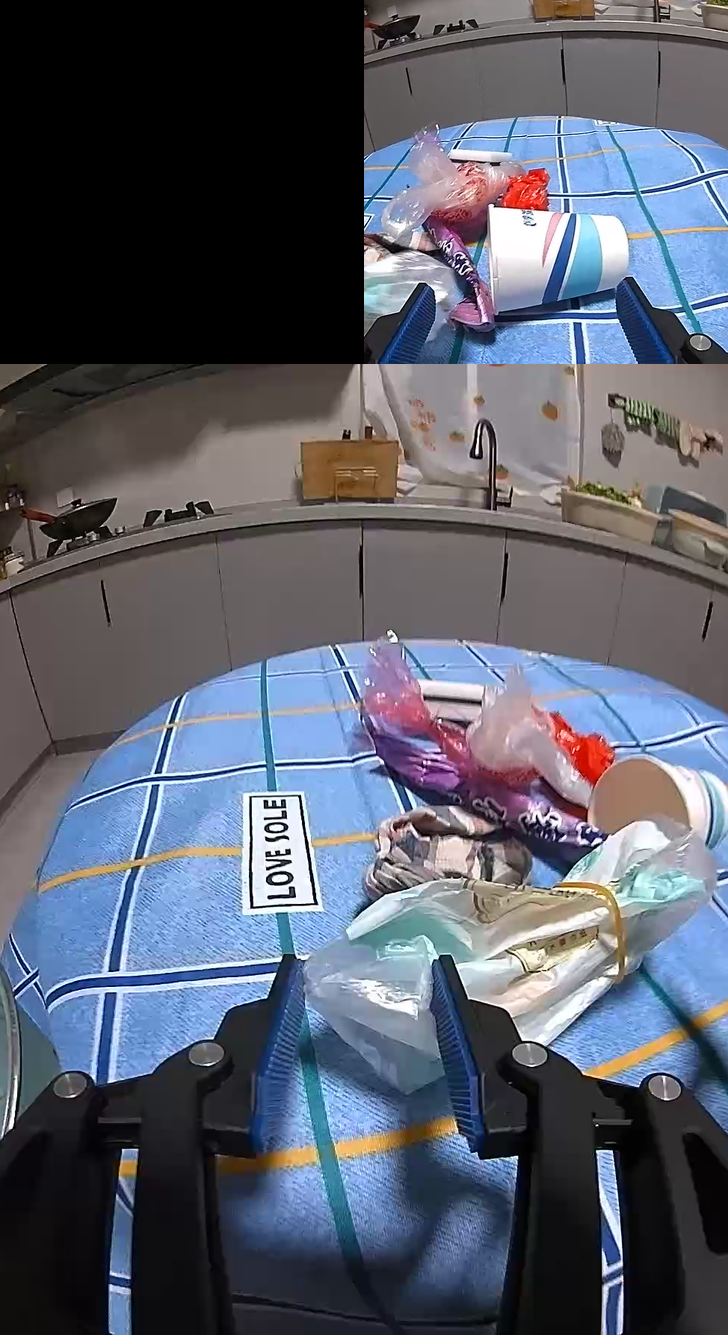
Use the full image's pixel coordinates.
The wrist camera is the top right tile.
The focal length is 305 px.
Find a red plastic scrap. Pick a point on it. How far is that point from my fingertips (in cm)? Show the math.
Where the fingertips would meet: pixel (525, 289), depth ≈ 12.9 cm
Red plastic scrap: pixel (526, 189), depth ≈ 26.3 cm
Ahead = object depth - fingertip depth = 26.3 - 12.9 = 13.4 cm
Right of the fingertips ≈ 0.3 cm
Down from the fingertips ≈ -5.1 cm
Total distance = √(ahead² + right² + down²) = √(13.4² + 0.3² + (-5.1)²) = 14.3 cm
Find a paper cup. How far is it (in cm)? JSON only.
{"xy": [556, 258], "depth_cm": 17.4}
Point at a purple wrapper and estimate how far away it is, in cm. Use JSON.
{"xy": [467, 277], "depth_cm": 20.0}
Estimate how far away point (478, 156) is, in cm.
33.6
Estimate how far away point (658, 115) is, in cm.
127.5
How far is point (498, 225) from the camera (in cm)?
17.6
